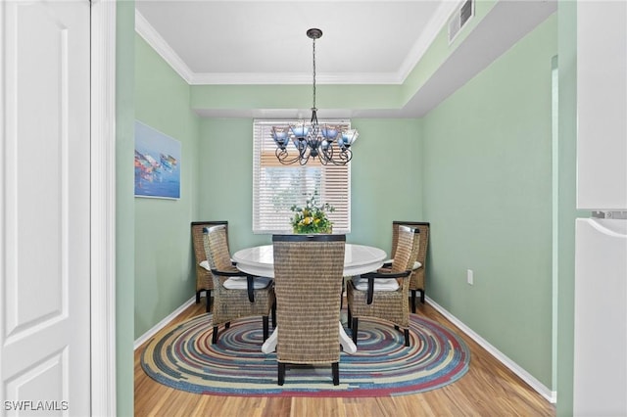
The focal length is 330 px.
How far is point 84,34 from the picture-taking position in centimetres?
107

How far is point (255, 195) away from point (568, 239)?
3.65 m

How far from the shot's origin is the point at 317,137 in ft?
9.53

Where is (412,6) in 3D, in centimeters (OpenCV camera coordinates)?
(76, -154, 251)

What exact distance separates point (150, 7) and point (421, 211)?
11.8ft

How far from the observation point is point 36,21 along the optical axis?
90 cm

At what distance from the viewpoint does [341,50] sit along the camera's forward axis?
3207 mm

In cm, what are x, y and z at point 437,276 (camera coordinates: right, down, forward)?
(142, 78, 377)

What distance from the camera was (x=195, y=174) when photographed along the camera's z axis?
13.6 ft

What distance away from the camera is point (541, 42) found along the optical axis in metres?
2.04

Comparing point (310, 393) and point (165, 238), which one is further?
point (165, 238)

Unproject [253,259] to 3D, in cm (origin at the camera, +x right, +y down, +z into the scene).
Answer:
(-45, 39, 248)

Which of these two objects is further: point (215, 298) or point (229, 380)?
point (215, 298)

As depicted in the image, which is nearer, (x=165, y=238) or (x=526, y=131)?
(x=526, y=131)

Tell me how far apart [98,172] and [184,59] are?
2.77 meters

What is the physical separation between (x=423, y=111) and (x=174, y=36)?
9.26 feet

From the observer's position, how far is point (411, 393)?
204cm

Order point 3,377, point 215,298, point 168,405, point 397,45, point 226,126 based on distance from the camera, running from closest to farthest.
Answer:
point 3,377
point 168,405
point 215,298
point 397,45
point 226,126

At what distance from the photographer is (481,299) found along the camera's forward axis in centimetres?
278

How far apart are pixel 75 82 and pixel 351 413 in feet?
6.54

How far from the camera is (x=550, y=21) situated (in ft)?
6.40

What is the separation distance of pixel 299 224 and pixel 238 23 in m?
1.76

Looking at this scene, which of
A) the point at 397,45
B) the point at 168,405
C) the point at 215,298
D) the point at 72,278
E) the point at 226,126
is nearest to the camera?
the point at 72,278
